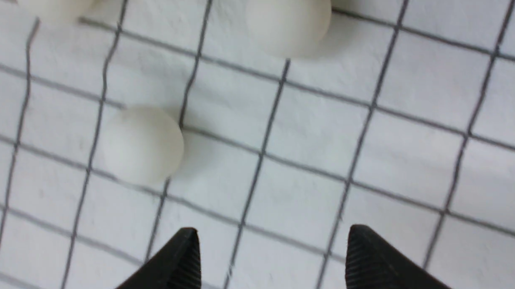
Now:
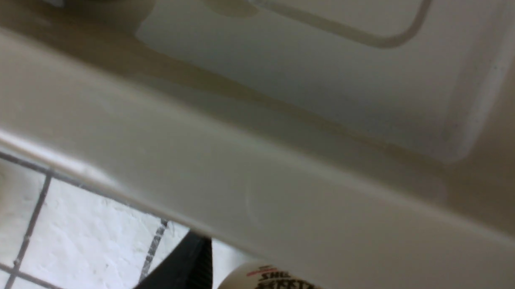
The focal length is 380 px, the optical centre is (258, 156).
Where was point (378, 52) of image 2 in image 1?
out of view
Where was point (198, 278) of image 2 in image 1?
on the gripper
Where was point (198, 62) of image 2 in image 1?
out of view
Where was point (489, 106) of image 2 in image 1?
out of view
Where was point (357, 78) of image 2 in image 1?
out of view
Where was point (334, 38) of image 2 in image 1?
out of view
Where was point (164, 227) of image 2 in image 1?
out of view
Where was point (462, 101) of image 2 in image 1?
out of view
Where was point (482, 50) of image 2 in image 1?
out of view
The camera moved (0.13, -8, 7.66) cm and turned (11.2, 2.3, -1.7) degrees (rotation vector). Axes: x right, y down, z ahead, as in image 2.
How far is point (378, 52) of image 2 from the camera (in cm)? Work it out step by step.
Match in image 1: out of view, so can't triangulate
Depth ≈ 13.7 cm
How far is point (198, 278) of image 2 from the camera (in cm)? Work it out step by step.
Match in image 1: it moves with the camera, so can't triangulate
Depth ≈ 9.8 cm
